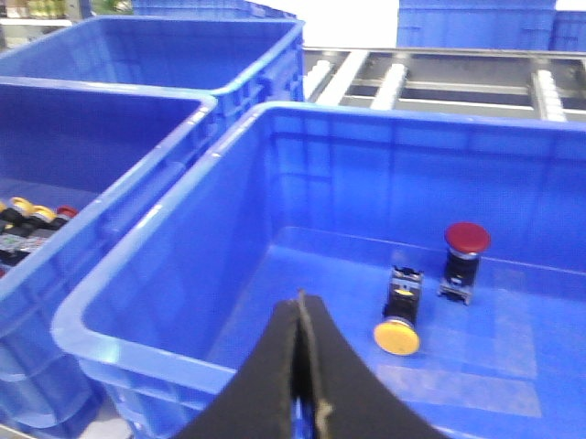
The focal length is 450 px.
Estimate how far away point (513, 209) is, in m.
0.444
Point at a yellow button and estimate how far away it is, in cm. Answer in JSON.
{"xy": [397, 337], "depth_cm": 39.5}
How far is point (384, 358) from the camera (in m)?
0.407
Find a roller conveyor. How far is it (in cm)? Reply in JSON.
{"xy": [440, 82], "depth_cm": 105.3}
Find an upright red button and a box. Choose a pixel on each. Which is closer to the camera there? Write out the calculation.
Upright red button: pixel (467, 240), depth ≈ 40.7 cm
Box: pixel (157, 352), depth ≈ 22.5 cm
Depths: 22.5 < 40.7
Closer: box
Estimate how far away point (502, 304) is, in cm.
44.0
